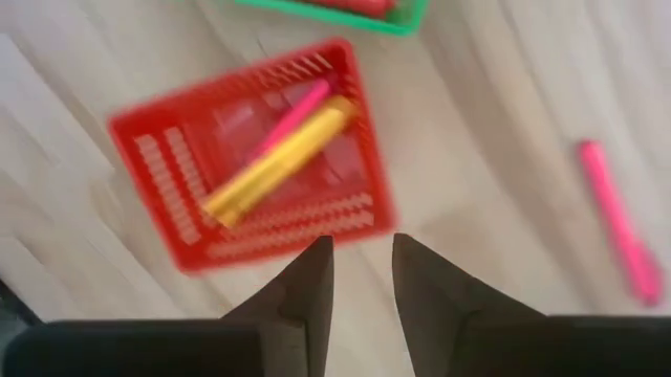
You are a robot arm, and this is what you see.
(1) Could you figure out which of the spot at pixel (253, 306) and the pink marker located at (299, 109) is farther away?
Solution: the pink marker located at (299, 109)
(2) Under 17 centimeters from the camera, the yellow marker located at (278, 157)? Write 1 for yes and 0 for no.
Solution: 0
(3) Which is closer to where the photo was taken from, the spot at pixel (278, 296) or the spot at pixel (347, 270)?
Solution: the spot at pixel (278, 296)
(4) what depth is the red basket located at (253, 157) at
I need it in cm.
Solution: 25.0 centimeters
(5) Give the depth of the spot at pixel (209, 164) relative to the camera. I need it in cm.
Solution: 26.2 centimeters
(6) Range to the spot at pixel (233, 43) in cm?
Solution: 23.1 centimeters
